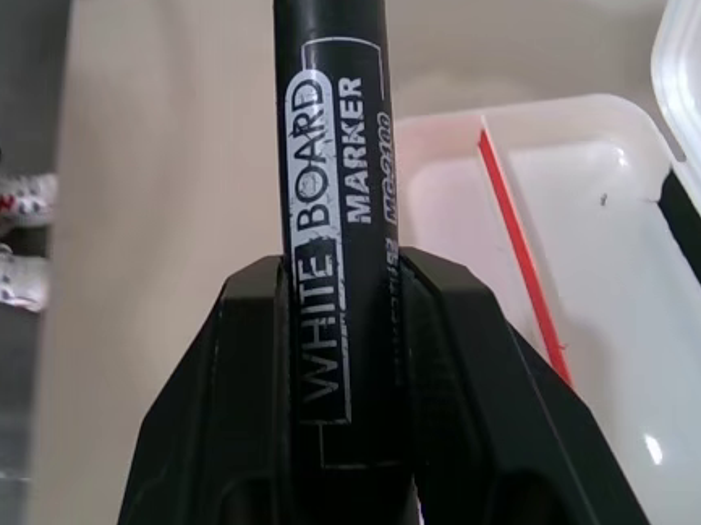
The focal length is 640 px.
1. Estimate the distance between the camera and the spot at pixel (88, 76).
10.2 inches
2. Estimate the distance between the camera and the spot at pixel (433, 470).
2.9 inches
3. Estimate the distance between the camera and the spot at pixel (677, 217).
7.4 inches
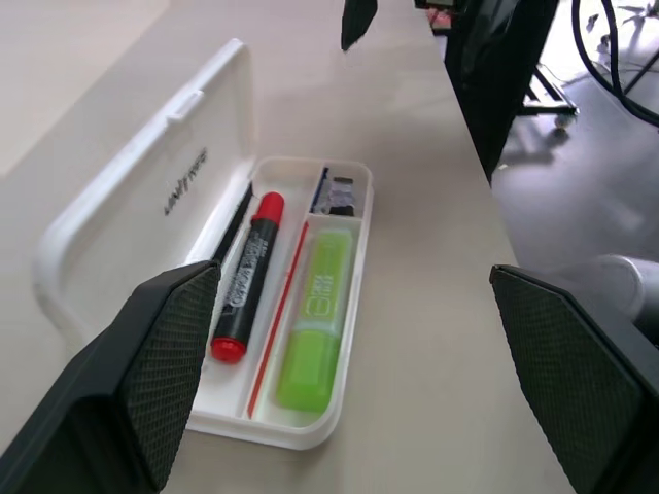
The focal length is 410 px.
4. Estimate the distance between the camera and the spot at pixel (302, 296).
8.9 inches
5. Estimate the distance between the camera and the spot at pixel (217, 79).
8.5 inches
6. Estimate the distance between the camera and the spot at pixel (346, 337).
8.2 inches
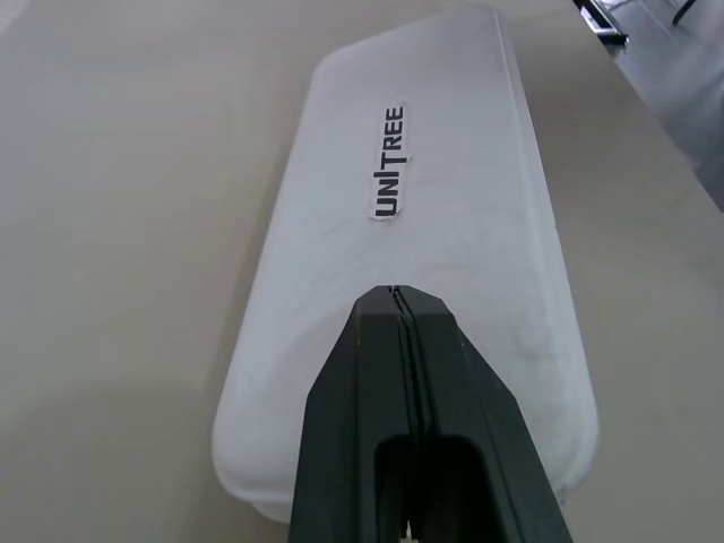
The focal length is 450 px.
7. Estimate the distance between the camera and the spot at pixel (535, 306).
3.7 inches
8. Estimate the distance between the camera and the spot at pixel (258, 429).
3.7 inches
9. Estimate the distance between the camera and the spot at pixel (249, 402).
3.9 inches
